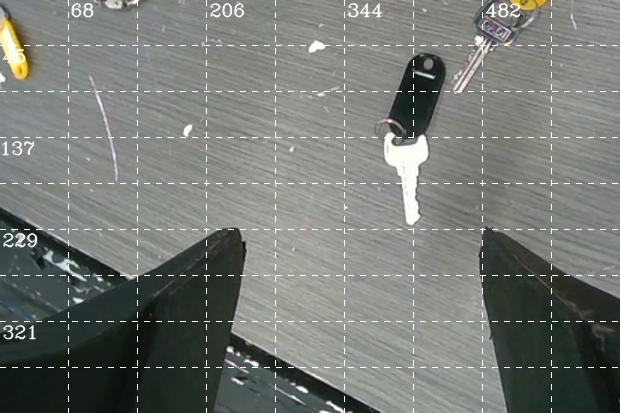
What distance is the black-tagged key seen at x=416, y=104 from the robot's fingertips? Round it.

0.16 m

